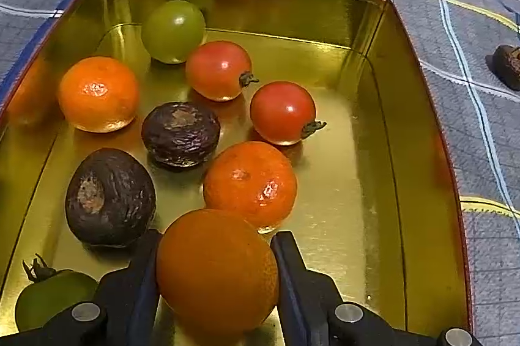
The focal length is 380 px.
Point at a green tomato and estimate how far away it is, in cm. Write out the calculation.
Position in the image: (174, 28)
Edges: (151, 56), (195, 5)
Apparent span = sqrt((195 - 151)**2 + (56 - 5)**2) = 67 px
Physical span ~ 3.8 cm
Depth = focal length * physical span / apparent span = 380 * 3.8 / 67 = 21.6 cm
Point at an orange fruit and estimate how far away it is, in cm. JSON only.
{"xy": [215, 265], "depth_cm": 9.3}
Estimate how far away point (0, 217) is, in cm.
13.6
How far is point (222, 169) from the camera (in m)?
0.147
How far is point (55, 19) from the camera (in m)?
0.249
